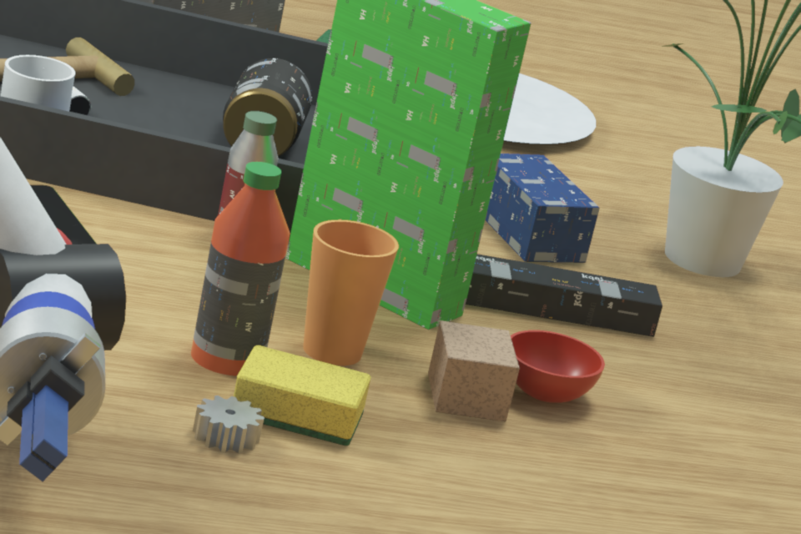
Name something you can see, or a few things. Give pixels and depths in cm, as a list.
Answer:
- bottle (242, 274): 190.1 cm
- bowl (555, 365): 205.8 cm

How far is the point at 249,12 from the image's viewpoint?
2691 mm

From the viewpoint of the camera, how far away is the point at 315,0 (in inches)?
116.85

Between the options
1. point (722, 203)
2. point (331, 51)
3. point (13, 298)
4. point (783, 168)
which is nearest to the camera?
point (13, 298)

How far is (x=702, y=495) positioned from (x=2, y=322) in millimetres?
607

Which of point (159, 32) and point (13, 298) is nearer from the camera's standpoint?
point (13, 298)

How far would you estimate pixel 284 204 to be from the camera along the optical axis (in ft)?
7.290

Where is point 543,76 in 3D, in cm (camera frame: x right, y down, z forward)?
(18.1, -24.1, 286.9)

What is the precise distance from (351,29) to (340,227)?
0.197 m

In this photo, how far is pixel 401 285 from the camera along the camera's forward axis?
2.111 metres

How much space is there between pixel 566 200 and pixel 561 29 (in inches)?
31.89

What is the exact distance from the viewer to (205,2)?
265.4 cm

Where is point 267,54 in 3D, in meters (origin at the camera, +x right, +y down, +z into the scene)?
(-0.151, -0.241, 2.573)

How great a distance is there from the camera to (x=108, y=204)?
7.283 feet

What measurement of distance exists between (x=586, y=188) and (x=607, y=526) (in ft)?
2.491

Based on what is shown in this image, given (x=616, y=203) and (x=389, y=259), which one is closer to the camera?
(x=389, y=259)

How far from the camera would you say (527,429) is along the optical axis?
6.430 ft

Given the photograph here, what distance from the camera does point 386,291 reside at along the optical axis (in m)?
2.123
